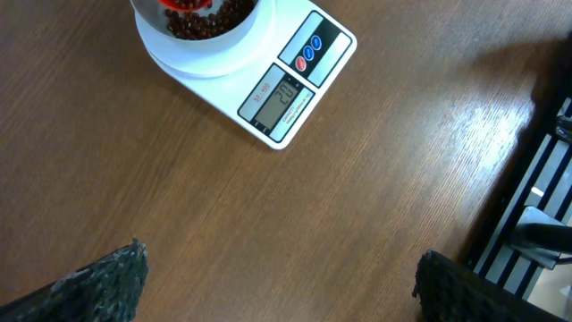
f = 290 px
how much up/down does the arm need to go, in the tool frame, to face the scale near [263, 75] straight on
Up by 1.9 centimetres.
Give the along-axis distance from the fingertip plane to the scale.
About 24.3 centimetres.
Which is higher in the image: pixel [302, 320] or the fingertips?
The fingertips.
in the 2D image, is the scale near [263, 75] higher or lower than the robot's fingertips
Higher.
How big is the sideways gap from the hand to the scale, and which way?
Left by 2.4 centimetres.
